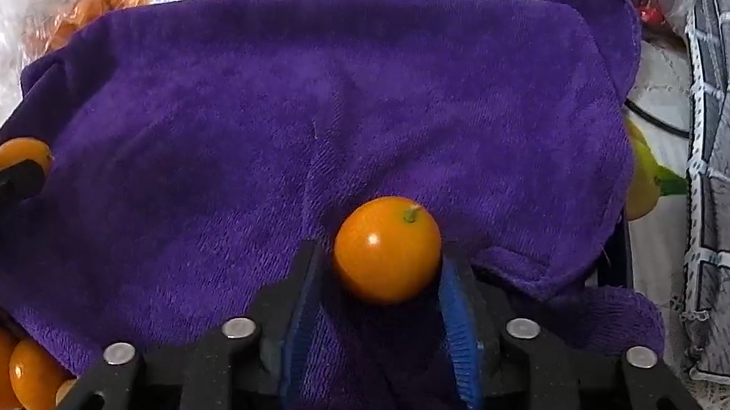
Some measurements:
A grasp on the large orange @ (389, 243) requires a jaw opening of about 3.1 cm.
The scene depth at the large orange @ (389, 243) is 10.5 cm.
